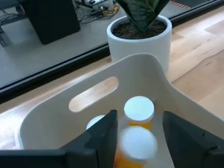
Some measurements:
the white cap seen at column 136, row 147 distance from fingertips (centimeters) = 2.2
